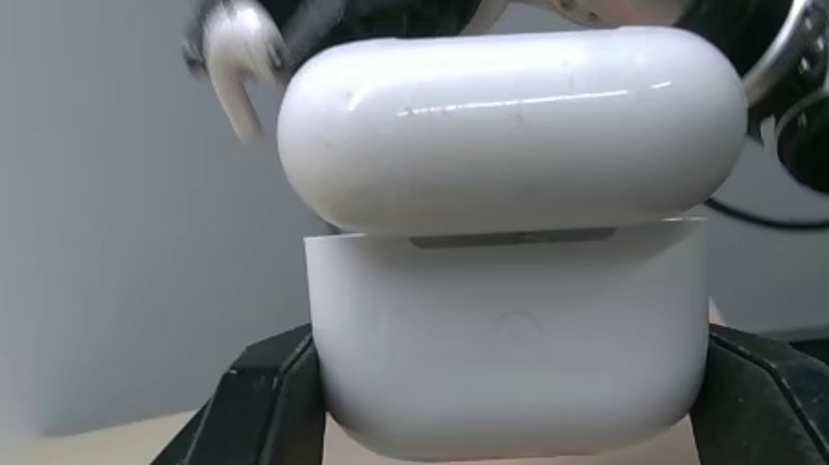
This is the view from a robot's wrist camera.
The real width of the case at pixel column 508, row 346 is roughly 2.6 cm.
The object referred to as the case at pixel column 508, row 346 is roughly 4.7 cm long.
